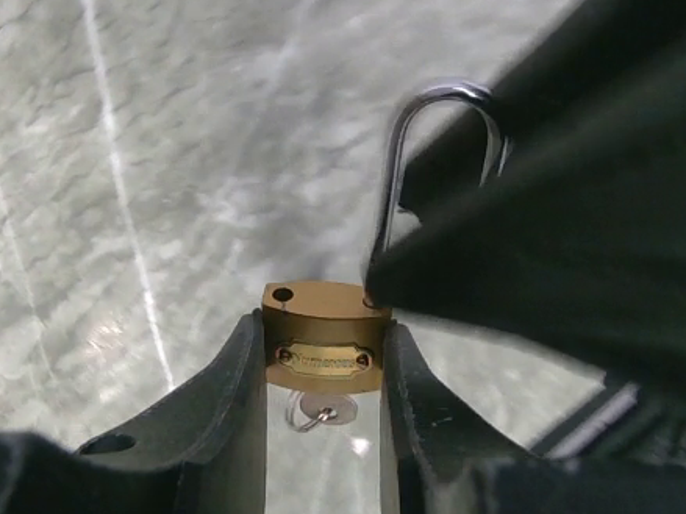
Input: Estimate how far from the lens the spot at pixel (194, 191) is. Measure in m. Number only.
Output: 0.239
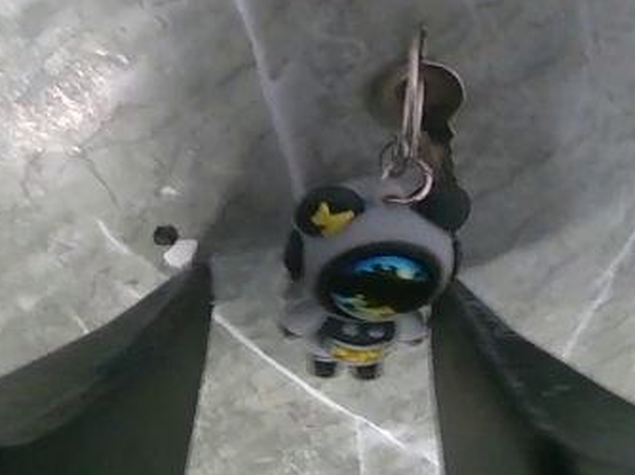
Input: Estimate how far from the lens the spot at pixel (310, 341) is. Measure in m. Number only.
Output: 0.136
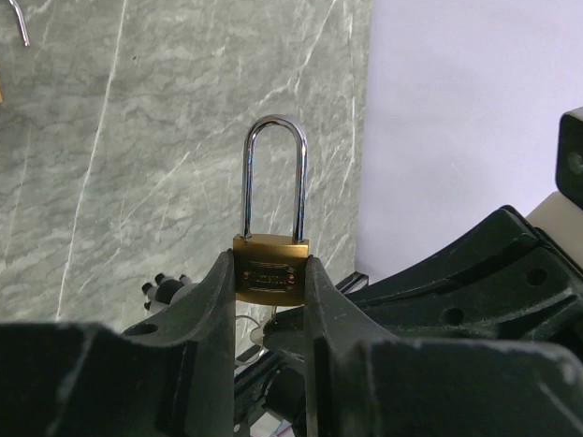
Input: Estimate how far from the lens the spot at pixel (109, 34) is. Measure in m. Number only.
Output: 0.266
